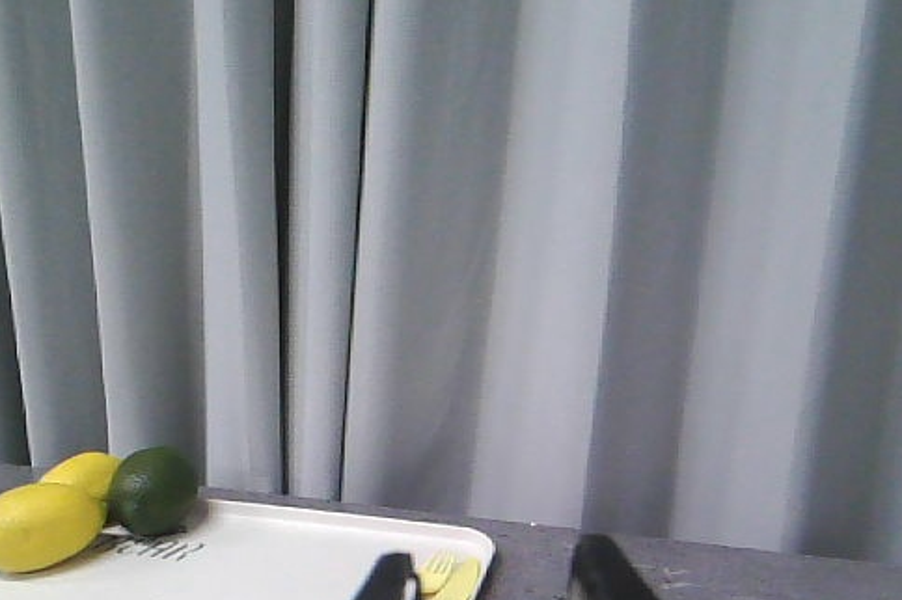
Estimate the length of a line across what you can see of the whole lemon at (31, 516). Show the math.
Actual span ≈ 6.2 cm
Endpoints: (17, 488), (54, 563)
Apparent span = √((54 − 17)² + (563 − 488)²) = 84 px
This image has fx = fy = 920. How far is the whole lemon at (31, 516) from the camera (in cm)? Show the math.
Depth = focal length × actual span / apparent span = 920 × 6.2 / 84 = 67.9 cm
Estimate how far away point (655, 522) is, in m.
0.821
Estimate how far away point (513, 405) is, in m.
0.819
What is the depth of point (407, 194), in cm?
74.5
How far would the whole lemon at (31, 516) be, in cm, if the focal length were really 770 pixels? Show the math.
Depth = focal length × actual span / apparent span = 770 × 6.2 / 84 = 56.8 cm
